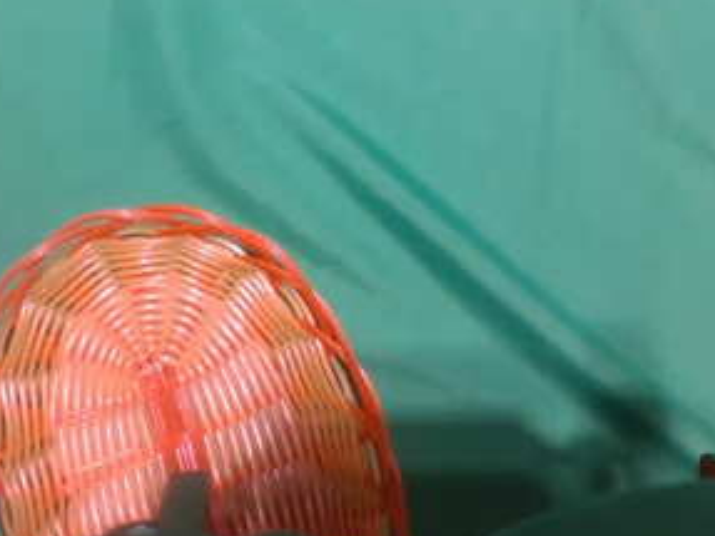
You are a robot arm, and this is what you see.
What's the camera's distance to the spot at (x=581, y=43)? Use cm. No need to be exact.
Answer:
43
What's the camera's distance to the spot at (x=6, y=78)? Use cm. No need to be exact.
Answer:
41
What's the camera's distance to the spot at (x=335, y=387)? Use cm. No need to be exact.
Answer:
40
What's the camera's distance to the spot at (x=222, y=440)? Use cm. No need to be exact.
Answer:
42
